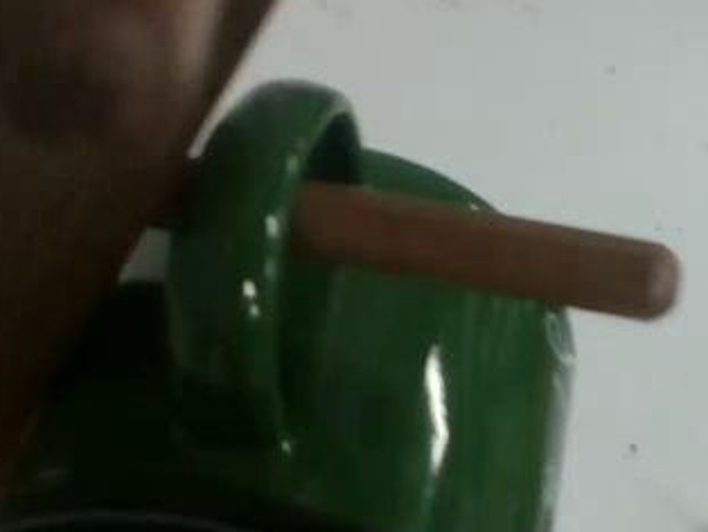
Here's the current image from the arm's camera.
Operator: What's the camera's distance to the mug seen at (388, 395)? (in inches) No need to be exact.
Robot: 7 in.
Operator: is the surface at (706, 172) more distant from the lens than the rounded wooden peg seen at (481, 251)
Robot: Yes.
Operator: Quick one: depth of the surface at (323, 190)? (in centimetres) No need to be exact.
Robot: 17 cm.
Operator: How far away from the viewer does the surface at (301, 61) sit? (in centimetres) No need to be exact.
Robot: 38 cm.
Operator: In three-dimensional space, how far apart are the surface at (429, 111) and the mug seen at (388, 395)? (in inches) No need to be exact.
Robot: 9 in.
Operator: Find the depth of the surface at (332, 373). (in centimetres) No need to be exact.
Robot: 18 cm.
